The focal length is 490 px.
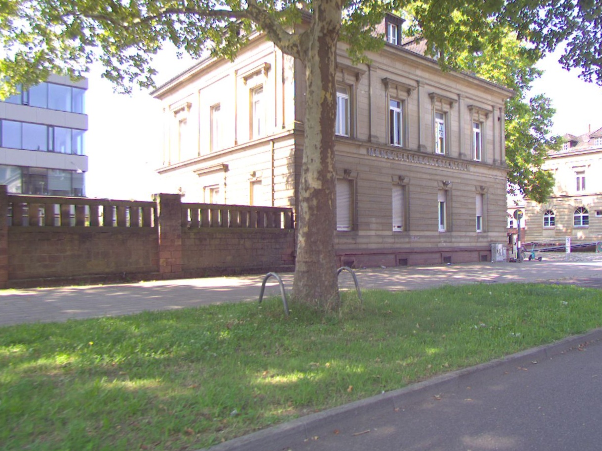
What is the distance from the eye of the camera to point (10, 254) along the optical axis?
1292 centimetres

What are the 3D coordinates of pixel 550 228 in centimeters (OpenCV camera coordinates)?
(2747, 32, 5325)

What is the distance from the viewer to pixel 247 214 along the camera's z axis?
691 inches

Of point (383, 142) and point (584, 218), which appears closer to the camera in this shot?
point (383, 142)

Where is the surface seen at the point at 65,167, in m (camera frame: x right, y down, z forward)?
(-21.43, -5.12, 45.69)

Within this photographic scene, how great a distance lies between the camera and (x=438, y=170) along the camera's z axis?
956 inches

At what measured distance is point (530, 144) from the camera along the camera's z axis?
3779 cm

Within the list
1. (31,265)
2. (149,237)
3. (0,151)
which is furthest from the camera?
(0,151)

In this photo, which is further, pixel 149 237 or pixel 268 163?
pixel 268 163

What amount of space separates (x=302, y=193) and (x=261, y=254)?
380 inches

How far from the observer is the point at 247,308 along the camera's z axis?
26.5 ft

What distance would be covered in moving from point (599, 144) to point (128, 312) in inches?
2101

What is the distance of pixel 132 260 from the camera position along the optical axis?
14.9 meters

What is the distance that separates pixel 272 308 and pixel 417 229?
16.5 m

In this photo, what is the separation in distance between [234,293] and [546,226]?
167 ft

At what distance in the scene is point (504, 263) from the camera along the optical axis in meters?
23.8

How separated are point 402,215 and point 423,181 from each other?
2044 mm

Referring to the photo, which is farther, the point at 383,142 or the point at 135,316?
the point at 383,142

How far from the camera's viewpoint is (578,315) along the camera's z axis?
810 cm

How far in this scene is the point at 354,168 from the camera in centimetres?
2071

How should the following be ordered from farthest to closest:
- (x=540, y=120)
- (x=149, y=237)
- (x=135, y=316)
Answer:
(x=540, y=120) → (x=149, y=237) → (x=135, y=316)

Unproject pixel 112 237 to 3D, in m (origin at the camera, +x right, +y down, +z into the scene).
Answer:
(-5.47, 0.34, 14.52)

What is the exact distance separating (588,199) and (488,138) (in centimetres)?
2981
